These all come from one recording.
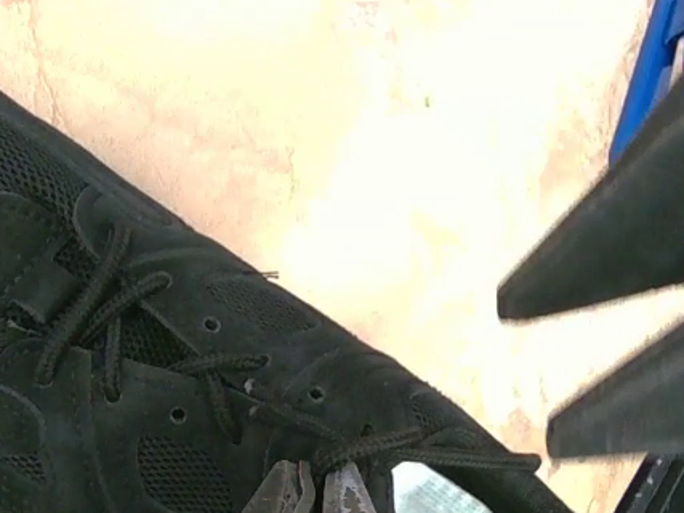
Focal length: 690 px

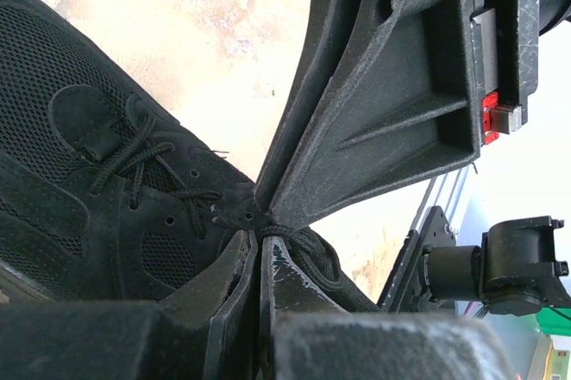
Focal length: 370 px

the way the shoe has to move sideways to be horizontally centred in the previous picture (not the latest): right.
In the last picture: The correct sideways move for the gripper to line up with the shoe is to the left.
